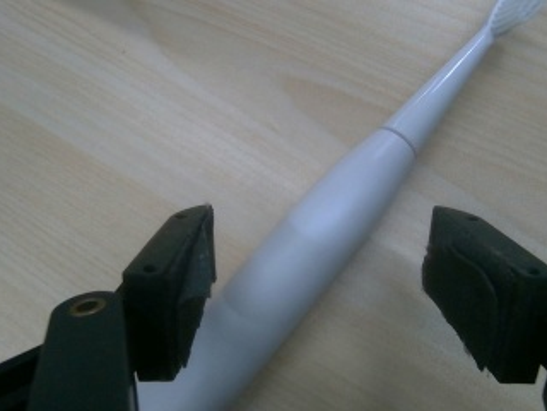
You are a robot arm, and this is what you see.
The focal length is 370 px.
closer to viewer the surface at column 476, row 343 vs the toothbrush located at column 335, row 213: the surface at column 476, row 343
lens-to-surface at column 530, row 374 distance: 6.9cm
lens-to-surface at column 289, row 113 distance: 14.9cm
